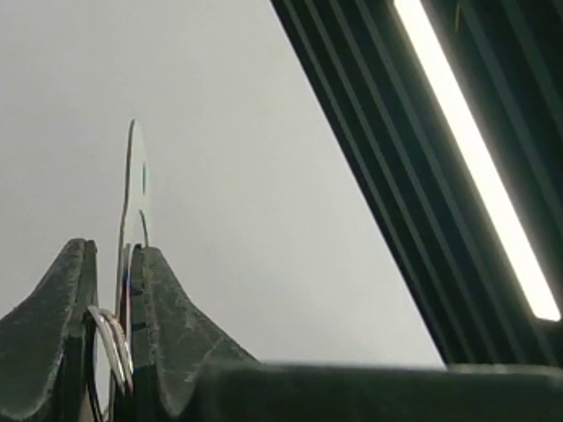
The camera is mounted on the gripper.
Question: Which object, the spot at x=15, y=294 or the spot at x=148, y=304, has more distance to the camera?
[a] the spot at x=148, y=304
[b] the spot at x=15, y=294
Answer: [b] the spot at x=15, y=294

Question: Quick one: depth of the spot at x=304, y=94?
[a] 87.0 cm
[b] 41.7 cm
Answer: [a] 87.0 cm

Question: Depth check: which is nearer the camera, the spot at x=503, y=263 or the spot at x=23, y=380?
[a] the spot at x=23, y=380
[b] the spot at x=503, y=263
Answer: [a] the spot at x=23, y=380

Question: I'd like the distance from the camera to the spot at x=421, y=247.
[a] 325.7 cm
[b] 831.1 cm
[c] 520.2 cm
Answer: [a] 325.7 cm

